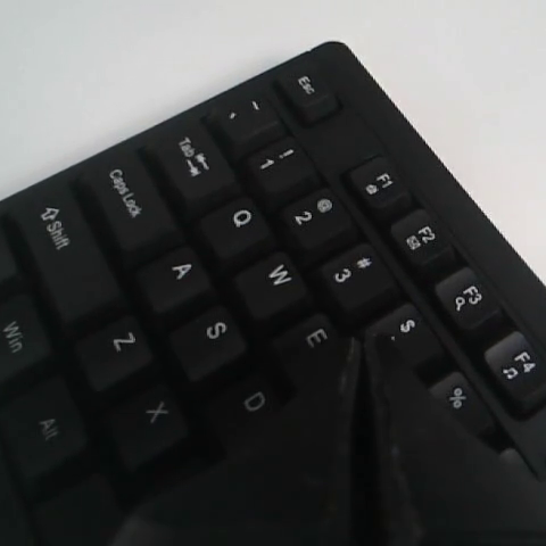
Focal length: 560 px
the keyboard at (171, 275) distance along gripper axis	0.026 m
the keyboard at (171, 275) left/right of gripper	left
